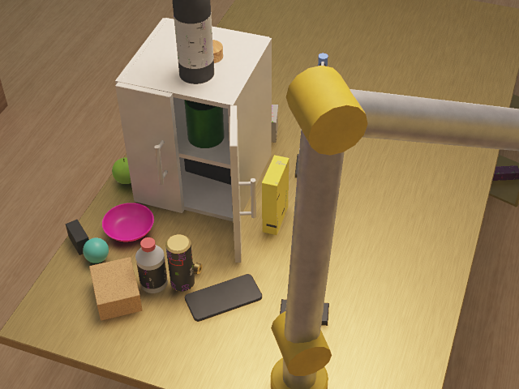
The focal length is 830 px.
the box at <275, 194> to the bottle at <151, 267> straight line: 0.3 m
lens-to-phone at <223, 297> distance: 1.8 m
the surface at <19, 271> observed depth: 3.0 m
